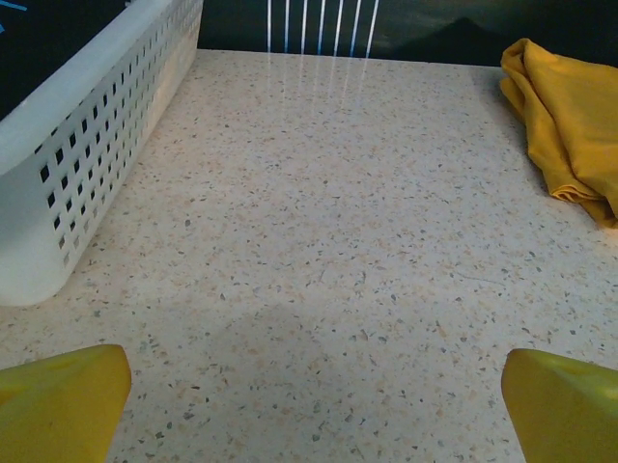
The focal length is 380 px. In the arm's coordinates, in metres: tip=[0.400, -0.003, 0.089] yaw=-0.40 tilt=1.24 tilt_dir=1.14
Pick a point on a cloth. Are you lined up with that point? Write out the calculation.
Cloth: pixel (563, 96)
Going straight down, the gripper lands at: (295, 451)
Offset right in the image ≈ 0.213 m
Offset up in the image ≈ 0.264 m
Image right, in the arm's axes = (cos(yaw), sin(yaw)) = (cos(-0.40), sin(-0.40)) = (0.921, -0.389)
Image up, in the arm's axes = (-sin(yaw), cos(yaw)) = (0.389, 0.921)
Move = offset right × image right + offset up × image up = 0.213 × (0.921, -0.389) + 0.264 × (0.389, 0.921) = (0.299, 0.160) m
Goal = tip + move = (0.400, -0.003) + (0.299, 0.160) = (0.699, 0.157) m
Length of the move = √(0.299² + 0.160²) = 0.339 m
Lined up (within 0.02 m)? 0.339 ≥ 0.02, so no
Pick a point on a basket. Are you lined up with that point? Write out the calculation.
Basket: pixel (71, 142)
Going straight down, the gripper lands at: (295, 451)
Offset right in the image ≈ -0.100 m
Offset up in the image ≈ 0.090 m
Image right, in the arm's axes = (cos(yaw), sin(yaw)) = (cos(-0.40), sin(-0.40)) = (0.921, -0.389)
Image up, in the arm's axes = (-sin(yaw), cos(yaw)) = (0.389, 0.921)
Move = offset right × image right + offset up × image up = -0.100 × (0.921, -0.389) + 0.090 × (0.389, 0.921) = (-0.057, 0.122) m
Goal = tip + move = (0.400, -0.003) + (-0.057, 0.122) = (0.343, 0.119) m
Length of the move = √((-0.057)² + 0.122²) = 0.135 m
Lined up (within 0.02 m)? 0.135 ≥ 0.02, so no
